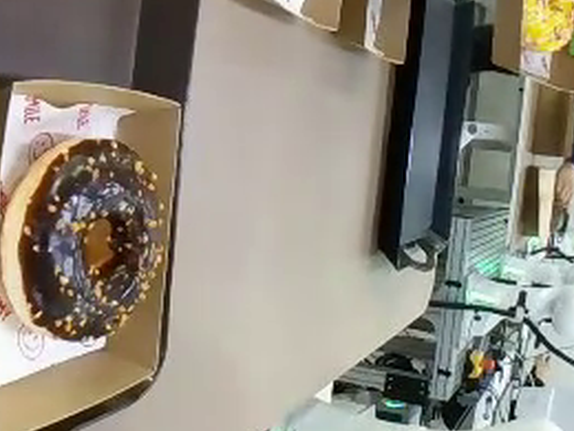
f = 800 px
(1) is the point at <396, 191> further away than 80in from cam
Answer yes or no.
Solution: no
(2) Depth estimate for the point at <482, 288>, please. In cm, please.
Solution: around 267.0cm
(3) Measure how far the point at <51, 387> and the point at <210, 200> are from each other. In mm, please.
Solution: around 191mm
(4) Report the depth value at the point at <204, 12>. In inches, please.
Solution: around 18.8in
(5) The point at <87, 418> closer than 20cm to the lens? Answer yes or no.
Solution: no
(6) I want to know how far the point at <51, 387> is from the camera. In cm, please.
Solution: around 36.3cm
